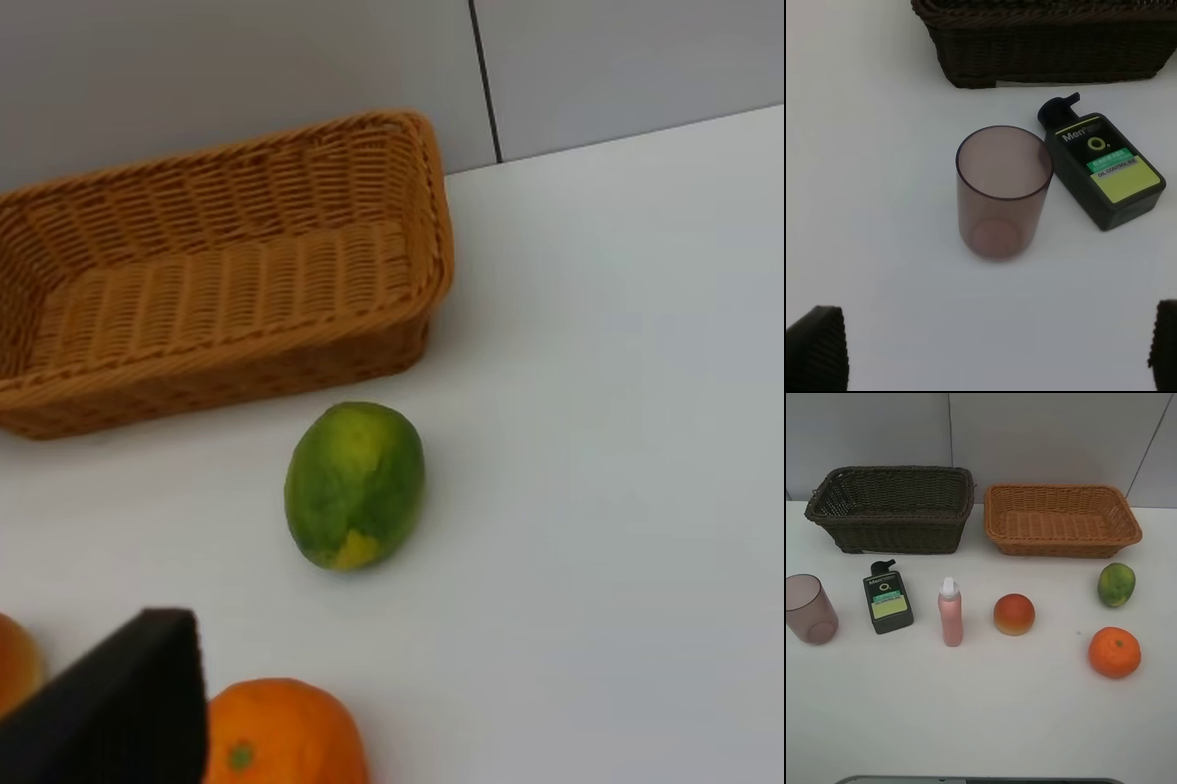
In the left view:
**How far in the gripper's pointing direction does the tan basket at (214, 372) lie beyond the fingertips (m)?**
0.388

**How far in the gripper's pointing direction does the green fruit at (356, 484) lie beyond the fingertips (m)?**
0.290

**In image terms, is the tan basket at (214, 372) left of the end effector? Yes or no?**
yes

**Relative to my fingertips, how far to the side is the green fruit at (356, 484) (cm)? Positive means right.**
-6.9

